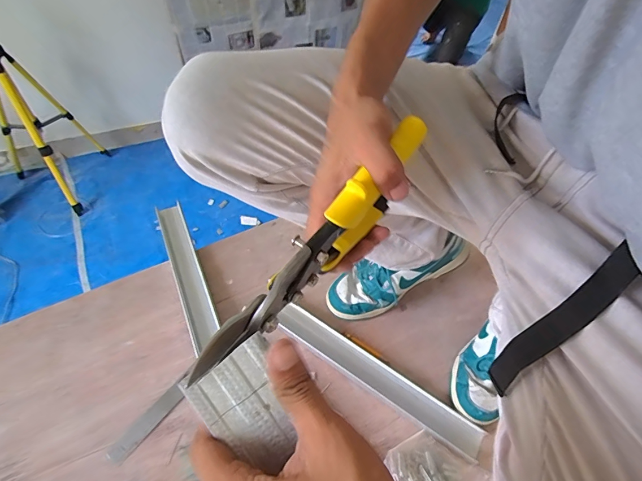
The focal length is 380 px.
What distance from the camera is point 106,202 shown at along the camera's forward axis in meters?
1.720

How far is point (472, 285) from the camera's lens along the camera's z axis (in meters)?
0.764

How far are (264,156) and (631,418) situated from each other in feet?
1.112

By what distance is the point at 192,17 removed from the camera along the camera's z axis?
1453 millimetres

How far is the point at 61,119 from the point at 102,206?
1.280 feet

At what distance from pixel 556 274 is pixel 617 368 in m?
0.078

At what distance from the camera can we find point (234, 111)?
0.326 m

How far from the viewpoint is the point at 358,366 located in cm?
64.6

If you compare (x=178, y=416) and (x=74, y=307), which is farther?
(x=74, y=307)

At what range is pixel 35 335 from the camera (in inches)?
24.91

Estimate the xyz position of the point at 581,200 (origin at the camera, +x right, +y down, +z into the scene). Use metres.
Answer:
(0.237, -0.037, 0.349)

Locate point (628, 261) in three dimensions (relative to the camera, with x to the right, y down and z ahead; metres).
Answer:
(0.234, 0.016, 0.292)

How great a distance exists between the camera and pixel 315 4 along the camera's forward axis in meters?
1.632

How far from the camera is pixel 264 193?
0.379m

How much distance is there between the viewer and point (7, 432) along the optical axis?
0.549 metres

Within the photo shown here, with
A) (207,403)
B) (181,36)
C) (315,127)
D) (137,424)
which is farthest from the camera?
(181,36)

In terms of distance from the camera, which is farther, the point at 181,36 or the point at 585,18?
the point at 181,36

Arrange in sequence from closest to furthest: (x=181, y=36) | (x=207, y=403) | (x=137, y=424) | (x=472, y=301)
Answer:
1. (x=207, y=403)
2. (x=137, y=424)
3. (x=472, y=301)
4. (x=181, y=36)

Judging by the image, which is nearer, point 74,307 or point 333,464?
point 333,464

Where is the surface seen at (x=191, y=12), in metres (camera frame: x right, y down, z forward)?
(-0.485, -0.857, 1.440)

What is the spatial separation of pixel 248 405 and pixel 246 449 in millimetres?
24

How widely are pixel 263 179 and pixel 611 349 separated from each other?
0.318 m

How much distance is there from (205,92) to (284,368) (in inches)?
9.62
